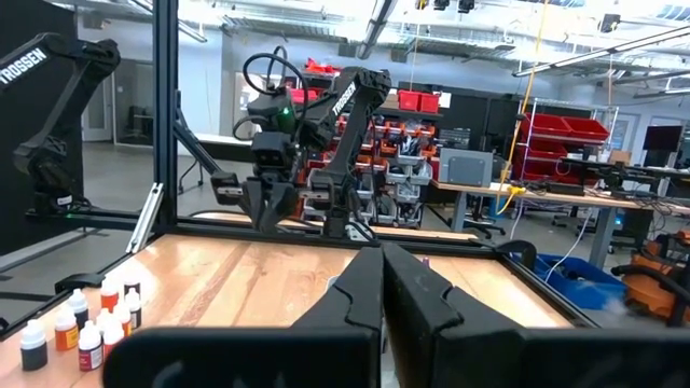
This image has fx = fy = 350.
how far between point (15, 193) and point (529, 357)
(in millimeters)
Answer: 2951
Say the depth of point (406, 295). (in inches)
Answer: 3.0
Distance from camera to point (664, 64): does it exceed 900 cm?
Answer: no
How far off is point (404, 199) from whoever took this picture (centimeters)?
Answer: 229.0
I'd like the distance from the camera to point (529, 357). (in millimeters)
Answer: 36
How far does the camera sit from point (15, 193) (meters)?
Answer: 2.144
